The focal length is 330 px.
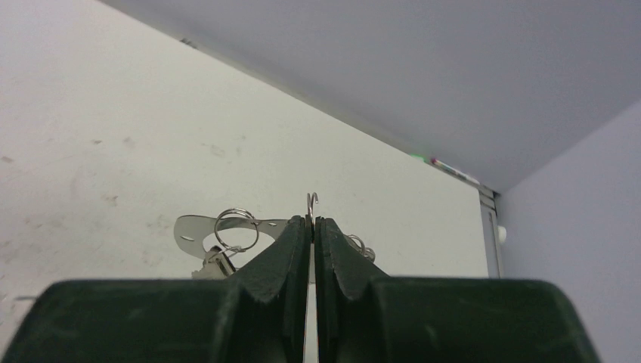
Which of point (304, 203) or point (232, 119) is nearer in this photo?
point (304, 203)

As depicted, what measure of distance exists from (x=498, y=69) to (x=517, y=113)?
102 mm

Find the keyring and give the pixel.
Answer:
(196,228)

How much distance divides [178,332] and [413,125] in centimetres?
70.1

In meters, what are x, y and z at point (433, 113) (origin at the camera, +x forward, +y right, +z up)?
(0.654, 0.230, 0.134)

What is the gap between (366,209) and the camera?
559 millimetres

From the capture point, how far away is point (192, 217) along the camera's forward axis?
0.426m

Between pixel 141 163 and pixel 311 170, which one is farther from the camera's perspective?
pixel 311 170

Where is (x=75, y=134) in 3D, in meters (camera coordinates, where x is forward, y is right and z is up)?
(0.436, -0.327, 0.062)

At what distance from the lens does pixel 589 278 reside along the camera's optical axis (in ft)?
1.619

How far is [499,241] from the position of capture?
2.173ft

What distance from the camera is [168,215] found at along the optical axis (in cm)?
42.2

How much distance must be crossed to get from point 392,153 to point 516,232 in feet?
0.981

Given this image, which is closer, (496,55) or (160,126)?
(160,126)

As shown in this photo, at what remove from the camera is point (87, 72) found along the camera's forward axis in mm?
504

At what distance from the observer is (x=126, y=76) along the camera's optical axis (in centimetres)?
52.9

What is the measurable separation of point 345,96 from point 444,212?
0.304m

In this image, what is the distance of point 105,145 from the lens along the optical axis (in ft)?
1.459
